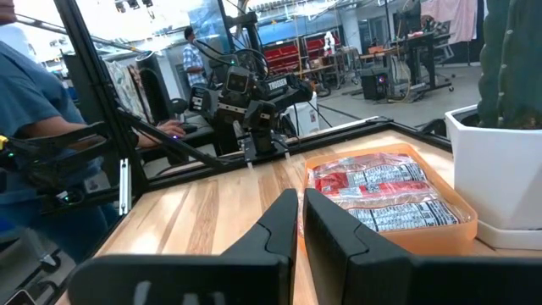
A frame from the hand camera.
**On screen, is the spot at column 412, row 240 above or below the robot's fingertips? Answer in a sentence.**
The spot at column 412, row 240 appears below the robot's fingertips in the frame.

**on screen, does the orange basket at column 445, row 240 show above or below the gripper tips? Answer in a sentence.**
In the image, the orange basket at column 445, row 240 is below the gripper tips.

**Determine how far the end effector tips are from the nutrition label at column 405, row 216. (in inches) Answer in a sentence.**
Distance is 9 inches.

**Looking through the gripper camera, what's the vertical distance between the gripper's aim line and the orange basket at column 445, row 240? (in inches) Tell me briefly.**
Target offset 5 inches down.

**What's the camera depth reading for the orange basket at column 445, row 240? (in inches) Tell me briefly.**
11 inches, roughly.

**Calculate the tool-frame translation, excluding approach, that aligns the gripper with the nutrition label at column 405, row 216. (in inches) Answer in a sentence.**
The alignment correction needed for the nutrition label at column 405, row 216 in gripper coordinates is 5 inches to the right and 4 inches down.

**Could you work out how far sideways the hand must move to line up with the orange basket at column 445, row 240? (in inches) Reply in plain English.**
For the orange basket at column 445, row 240: 6 inches to the right.

